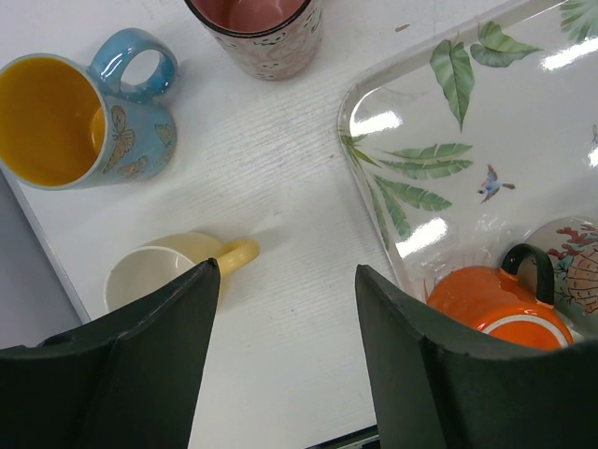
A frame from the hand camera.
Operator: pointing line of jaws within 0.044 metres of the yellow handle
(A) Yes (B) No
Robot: (B)
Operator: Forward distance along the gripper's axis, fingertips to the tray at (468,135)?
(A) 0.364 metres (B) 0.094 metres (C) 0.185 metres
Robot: (C)
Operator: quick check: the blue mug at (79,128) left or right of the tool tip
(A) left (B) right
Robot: (A)
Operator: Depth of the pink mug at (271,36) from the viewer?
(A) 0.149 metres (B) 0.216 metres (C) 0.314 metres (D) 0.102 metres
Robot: (B)
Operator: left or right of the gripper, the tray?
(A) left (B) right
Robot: (B)
